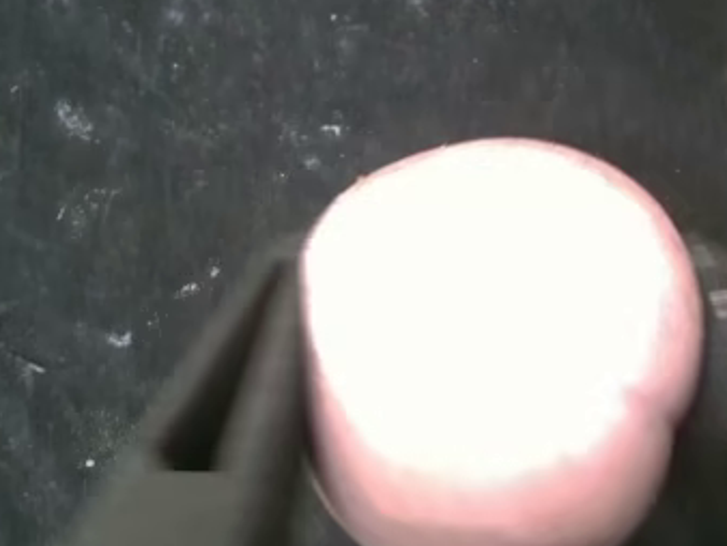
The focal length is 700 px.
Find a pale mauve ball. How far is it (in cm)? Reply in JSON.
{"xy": [500, 284], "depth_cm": 9.4}
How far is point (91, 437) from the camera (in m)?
0.143
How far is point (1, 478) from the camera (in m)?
0.144
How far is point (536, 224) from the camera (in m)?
0.097
